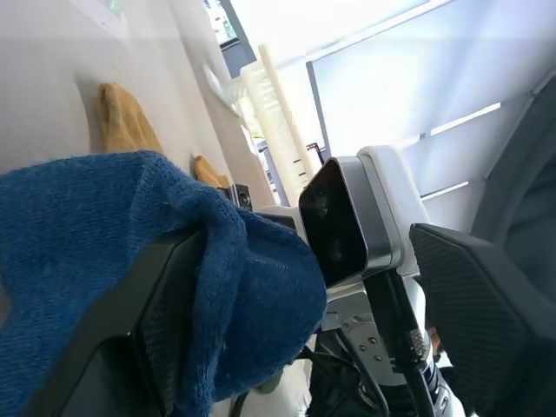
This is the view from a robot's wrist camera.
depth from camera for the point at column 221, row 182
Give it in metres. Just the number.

0.354

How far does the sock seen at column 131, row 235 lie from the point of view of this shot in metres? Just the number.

0.104

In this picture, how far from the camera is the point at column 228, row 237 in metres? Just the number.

0.093

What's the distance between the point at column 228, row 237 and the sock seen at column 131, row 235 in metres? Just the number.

0.033

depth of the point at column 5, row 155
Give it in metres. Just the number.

0.114

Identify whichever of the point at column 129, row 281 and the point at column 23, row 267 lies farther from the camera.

point at column 23, row 267

